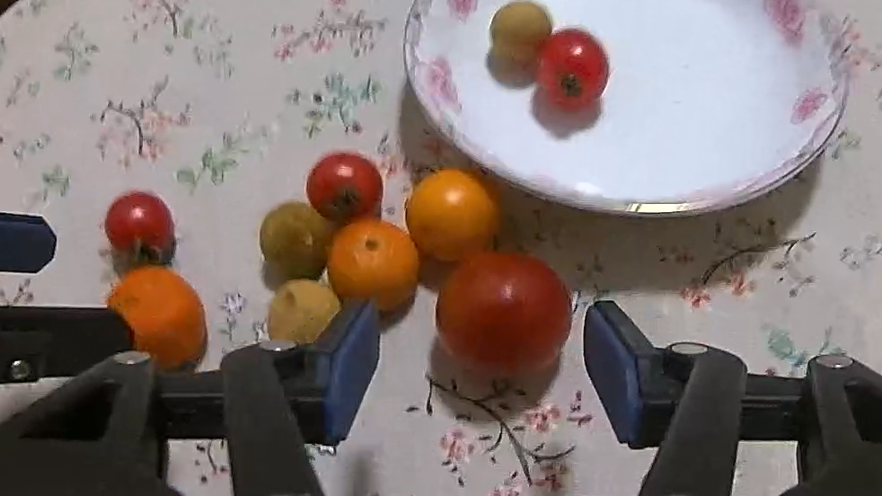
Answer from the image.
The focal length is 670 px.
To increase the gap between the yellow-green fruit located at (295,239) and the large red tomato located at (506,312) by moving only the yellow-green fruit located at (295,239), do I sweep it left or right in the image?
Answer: left
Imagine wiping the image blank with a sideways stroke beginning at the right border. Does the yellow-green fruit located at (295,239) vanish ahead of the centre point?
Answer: no
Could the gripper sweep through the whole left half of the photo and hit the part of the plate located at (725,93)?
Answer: no
